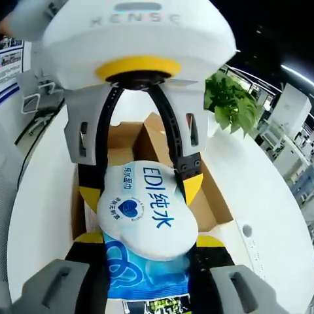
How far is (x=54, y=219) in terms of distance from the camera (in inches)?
7.88

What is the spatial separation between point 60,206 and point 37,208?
63 mm

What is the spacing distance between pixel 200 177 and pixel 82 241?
0.110 m

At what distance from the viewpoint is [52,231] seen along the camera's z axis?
181 millimetres

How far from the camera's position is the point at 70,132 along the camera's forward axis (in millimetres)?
88

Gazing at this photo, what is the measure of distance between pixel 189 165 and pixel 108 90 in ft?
0.274

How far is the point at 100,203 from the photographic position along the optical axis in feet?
0.316

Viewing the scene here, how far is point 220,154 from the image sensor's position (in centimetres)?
52.6

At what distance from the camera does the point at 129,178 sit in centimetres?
12.2

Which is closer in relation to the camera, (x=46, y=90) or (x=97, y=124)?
(x=97, y=124)

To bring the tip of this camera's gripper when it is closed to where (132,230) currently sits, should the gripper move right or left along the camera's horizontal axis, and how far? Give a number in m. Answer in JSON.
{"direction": "left", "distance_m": 0.021}

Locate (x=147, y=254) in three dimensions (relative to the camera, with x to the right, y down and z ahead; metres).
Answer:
(-0.005, 0.058, 0.068)

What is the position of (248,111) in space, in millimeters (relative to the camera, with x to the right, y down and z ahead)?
(360, -187, 435)

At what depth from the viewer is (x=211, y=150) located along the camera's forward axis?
52.8cm

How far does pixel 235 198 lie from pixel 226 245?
162mm

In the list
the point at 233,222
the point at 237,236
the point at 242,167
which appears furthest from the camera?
the point at 242,167

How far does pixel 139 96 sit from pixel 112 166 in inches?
30.97

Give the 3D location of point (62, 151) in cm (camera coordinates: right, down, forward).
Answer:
(-27.9, -2.2, 33.8)

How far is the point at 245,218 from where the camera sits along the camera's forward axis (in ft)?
1.045

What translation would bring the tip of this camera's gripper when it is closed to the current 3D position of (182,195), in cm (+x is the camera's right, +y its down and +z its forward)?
(1.9, -3.0, 0.1)

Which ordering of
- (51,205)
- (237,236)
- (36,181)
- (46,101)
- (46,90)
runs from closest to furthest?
(51,205) < (36,181) < (237,236) < (46,101) < (46,90)

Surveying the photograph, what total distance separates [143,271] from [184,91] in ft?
0.392

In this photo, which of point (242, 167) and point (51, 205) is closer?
point (51, 205)

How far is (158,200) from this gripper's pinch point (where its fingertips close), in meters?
0.037

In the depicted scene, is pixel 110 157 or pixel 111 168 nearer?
pixel 111 168

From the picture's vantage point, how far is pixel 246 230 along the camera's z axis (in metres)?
0.286

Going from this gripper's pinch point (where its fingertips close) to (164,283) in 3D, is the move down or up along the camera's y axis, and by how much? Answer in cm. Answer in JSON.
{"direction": "down", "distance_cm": 1.7}
